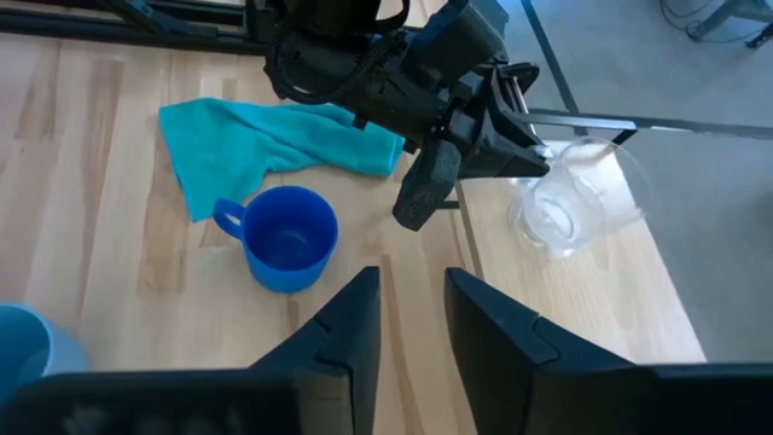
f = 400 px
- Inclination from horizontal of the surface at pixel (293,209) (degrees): 83
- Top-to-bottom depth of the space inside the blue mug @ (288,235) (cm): 8.9
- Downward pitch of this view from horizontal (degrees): 60
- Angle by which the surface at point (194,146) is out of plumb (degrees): 84
